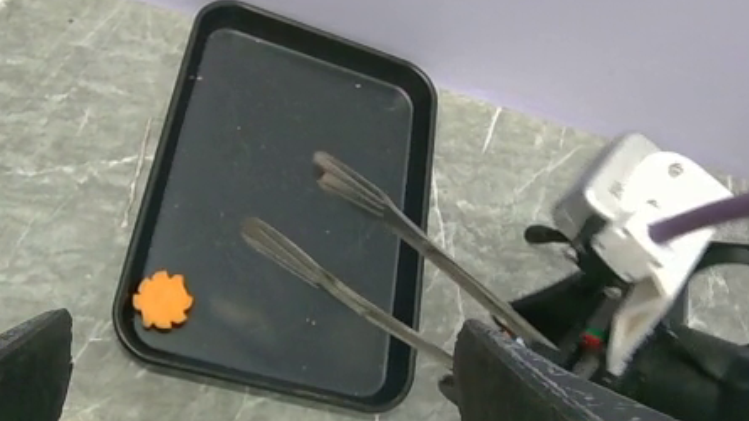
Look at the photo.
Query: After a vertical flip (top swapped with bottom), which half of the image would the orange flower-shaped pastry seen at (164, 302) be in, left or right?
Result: Left
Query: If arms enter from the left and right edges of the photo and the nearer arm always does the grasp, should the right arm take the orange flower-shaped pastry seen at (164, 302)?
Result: No
